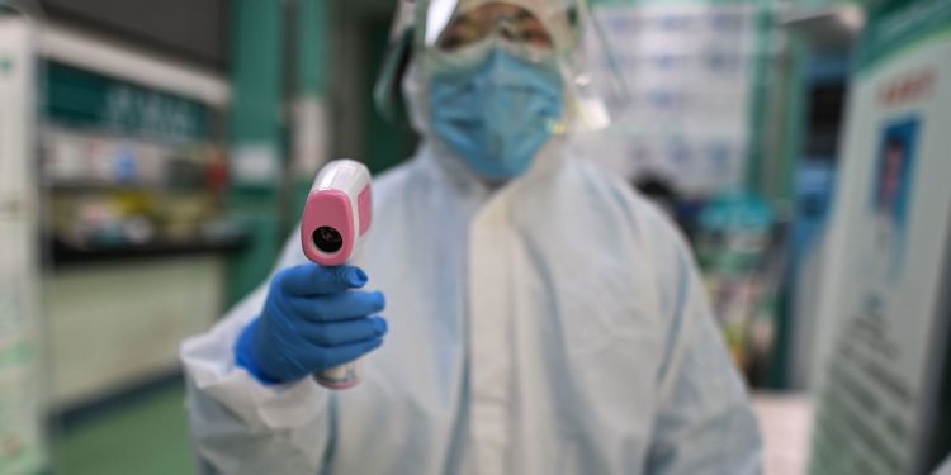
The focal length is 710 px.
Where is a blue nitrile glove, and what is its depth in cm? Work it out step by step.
Location: (311, 323)
Opposite edges: (237, 361), (378, 291)
Span in the image = sqrt((378 - 237)^2 + (361 - 291)^2) = 157 px
Actual span: about 11.3 cm
Distance from the camera = focal length * actual span / span in the image = 710 * 11.3 / 157 = 51.1 cm
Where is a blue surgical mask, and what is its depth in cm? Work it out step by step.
Location: (496, 112)
Opposite edges: (433, 128), (561, 94)
Span in the image = sqrt((561 - 433)^2 + (128 - 94)^2) = 132 px
Actual span: about 12.7 cm
Distance from the camera = focal length * actual span / span in the image = 710 * 12.7 / 132 = 68.3 cm
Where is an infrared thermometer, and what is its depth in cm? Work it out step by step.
Location: (336, 233)
Opposite edges: (336, 388), (339, 160)
Span in the image = sqrt((339 - 336)^2 + (388 - 160)^2) = 228 px
Actual span: about 14.5 cm
Distance from the camera = focal length * actual span / span in the image = 710 * 14.5 / 228 = 45.2 cm
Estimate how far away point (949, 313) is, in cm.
79.4
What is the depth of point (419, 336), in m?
0.658
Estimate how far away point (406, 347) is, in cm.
64.9
